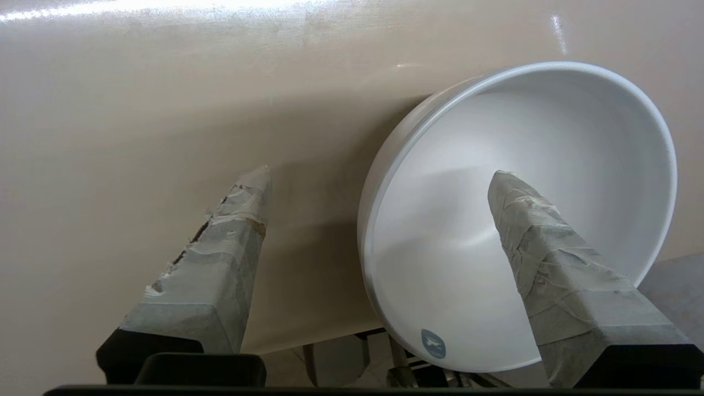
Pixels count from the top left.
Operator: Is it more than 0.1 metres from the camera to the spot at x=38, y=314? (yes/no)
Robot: yes
